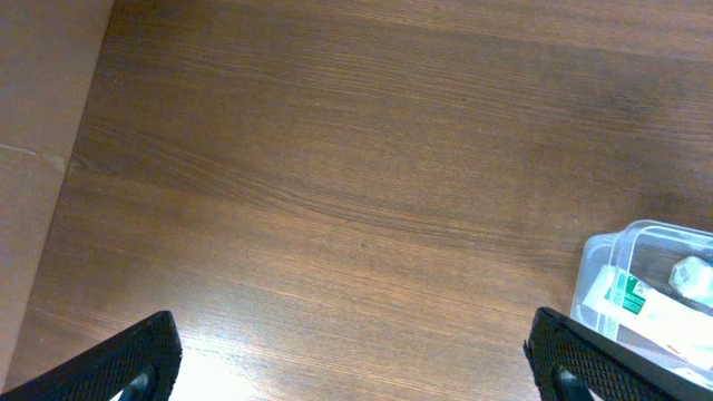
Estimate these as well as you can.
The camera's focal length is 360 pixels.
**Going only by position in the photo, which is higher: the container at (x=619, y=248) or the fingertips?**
the container at (x=619, y=248)

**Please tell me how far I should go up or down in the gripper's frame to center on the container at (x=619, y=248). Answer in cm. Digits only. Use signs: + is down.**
11.6

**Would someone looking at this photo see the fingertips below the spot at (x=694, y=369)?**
no

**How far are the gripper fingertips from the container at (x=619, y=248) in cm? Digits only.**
34.5

